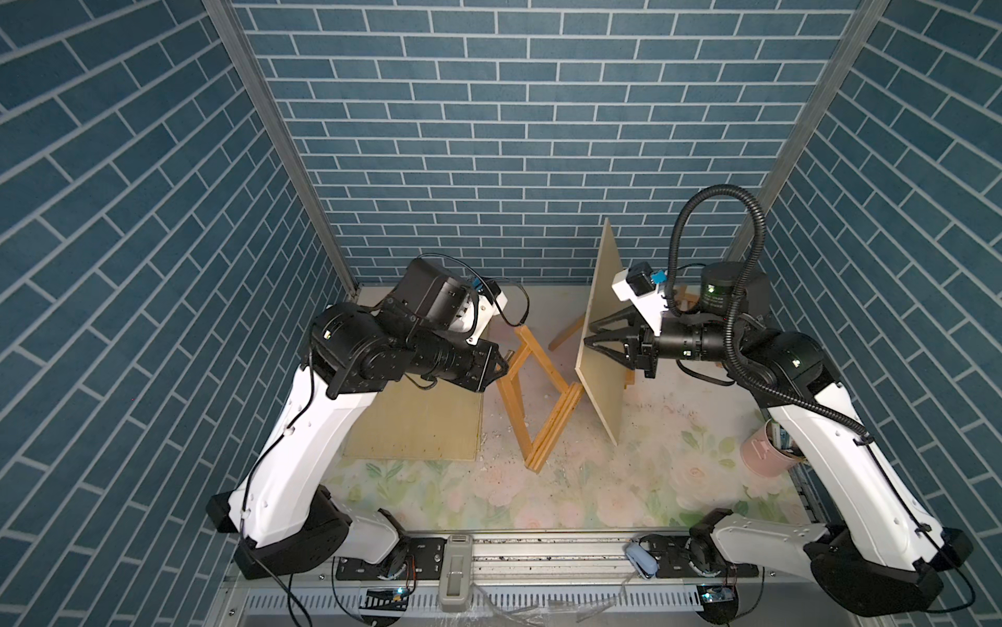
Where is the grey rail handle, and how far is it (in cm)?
(456, 570), 72.3 cm
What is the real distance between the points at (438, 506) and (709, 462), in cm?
62.0
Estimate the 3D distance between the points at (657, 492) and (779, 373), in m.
0.54
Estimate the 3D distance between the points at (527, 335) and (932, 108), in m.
0.74
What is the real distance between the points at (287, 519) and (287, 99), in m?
0.87
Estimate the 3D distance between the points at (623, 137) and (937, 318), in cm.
66.7
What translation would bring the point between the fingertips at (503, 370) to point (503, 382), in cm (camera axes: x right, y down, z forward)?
0.1, 1.8, 0.2
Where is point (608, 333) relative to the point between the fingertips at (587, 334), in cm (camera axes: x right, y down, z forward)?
2.2, -0.3, -4.5
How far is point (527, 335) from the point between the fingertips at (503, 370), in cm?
7.1
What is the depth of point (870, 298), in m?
0.73
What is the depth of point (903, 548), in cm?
36.9
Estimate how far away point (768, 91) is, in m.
0.83
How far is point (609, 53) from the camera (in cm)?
77.4
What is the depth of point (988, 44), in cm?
54.5
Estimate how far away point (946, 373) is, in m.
0.60
